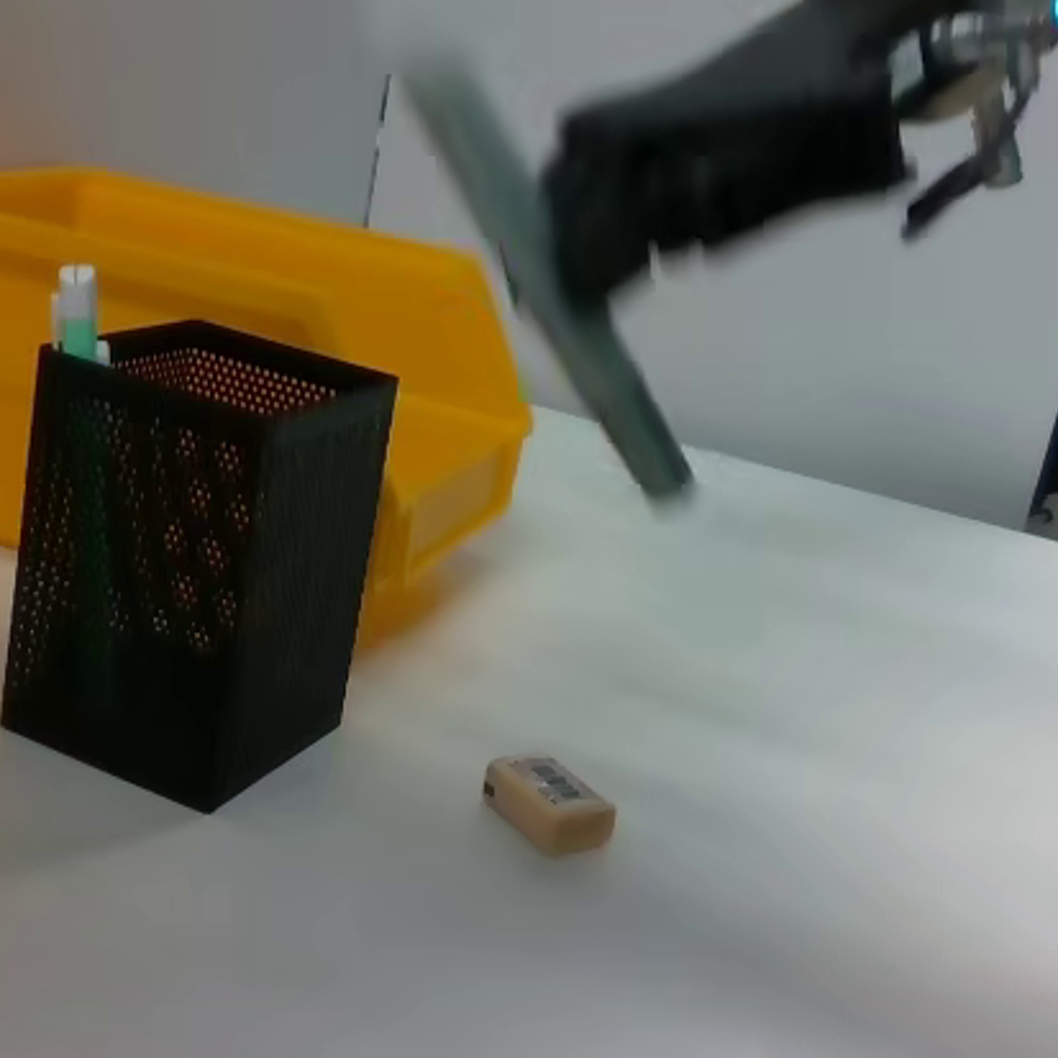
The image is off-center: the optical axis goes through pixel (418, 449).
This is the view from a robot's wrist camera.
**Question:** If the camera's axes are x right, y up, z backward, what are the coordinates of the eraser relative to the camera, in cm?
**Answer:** [3.4, -9.3, -41.2]

